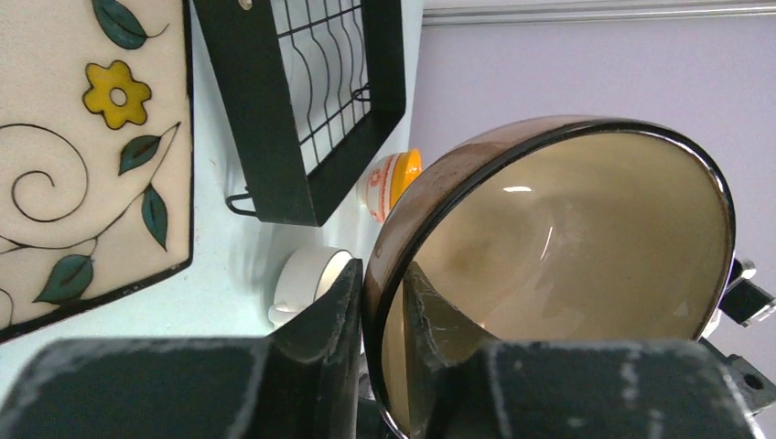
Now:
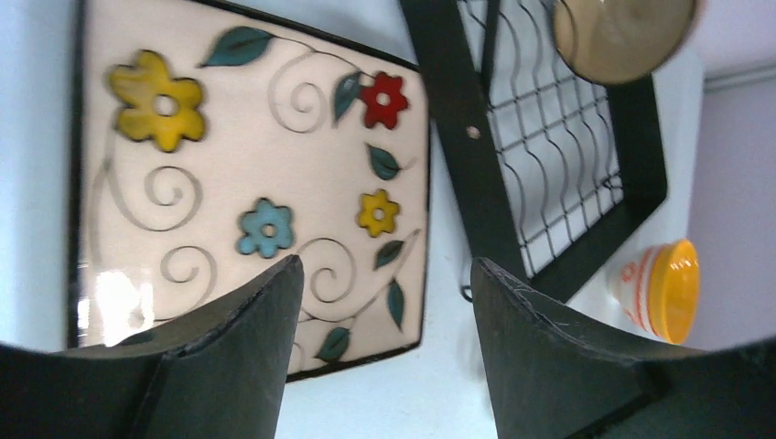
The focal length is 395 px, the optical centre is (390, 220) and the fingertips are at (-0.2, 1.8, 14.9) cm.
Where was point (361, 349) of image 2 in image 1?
[112, 279]
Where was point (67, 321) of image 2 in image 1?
out of view
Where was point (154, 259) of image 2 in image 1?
out of view
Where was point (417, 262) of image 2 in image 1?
[181, 165]
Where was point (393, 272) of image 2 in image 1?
[147, 177]
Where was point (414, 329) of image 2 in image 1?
[184, 246]
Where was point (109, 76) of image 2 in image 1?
out of view
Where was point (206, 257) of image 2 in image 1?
out of view
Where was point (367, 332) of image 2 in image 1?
[118, 256]
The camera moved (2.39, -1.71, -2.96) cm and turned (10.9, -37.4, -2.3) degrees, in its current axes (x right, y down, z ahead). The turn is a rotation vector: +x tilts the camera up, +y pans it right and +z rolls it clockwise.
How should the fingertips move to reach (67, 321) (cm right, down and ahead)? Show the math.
Same point in image 1: out of view, so can't triangulate
Estimated depth: about 18.8 cm
Right of the camera: about -15.6 cm
Down from the camera: about 4.9 cm
From the fingertips = (right, down, depth) - fingertips = (-15.6, 4.9, 18.8) - (-0.2, 1.8, 14.9) = (-15.4, 3.1, 3.9) cm
Would the fingertips close on that exact spot? no
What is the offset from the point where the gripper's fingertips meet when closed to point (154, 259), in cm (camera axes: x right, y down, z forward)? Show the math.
Same point in image 1: out of view, so can't triangulate
Estimated depth: about 20.4 cm
Right of the camera: about -12.4 cm
Down from the camera: about 2.0 cm
From the fingertips = (right, down, depth) - fingertips = (-12.4, 2.0, 20.4) - (-0.2, 1.8, 14.9) = (-12.2, 0.2, 5.5) cm
Would the fingertips close on that exact spot? no
